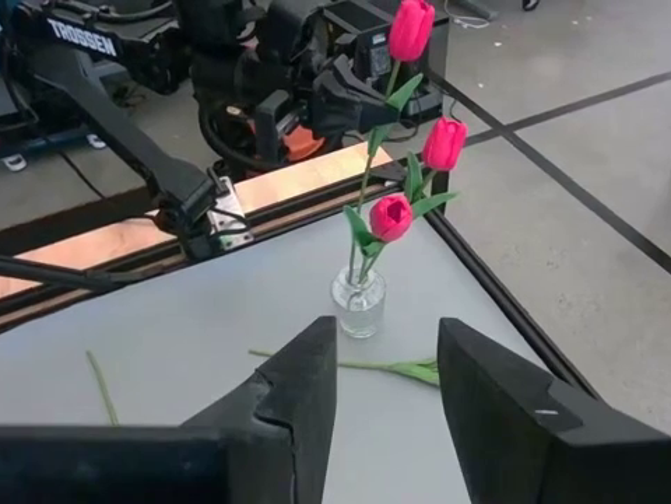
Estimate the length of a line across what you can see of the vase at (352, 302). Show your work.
Real size ≈ 6.2 cm
Endpoints: (334, 302), (383, 302)
Apparent size = 383 - 334 = 49 px
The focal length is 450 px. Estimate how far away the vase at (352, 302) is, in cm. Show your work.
Depth = focal length × real size / apparent size = 450 × 6.2 / 49 = 56.9 cm
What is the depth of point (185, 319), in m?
0.653
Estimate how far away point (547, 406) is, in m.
0.064
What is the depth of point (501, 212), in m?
1.964
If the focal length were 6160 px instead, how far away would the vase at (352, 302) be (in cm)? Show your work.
Depth = focal length × real size / apparent size = 6160 × 6.2 / 49 = 779.4 cm
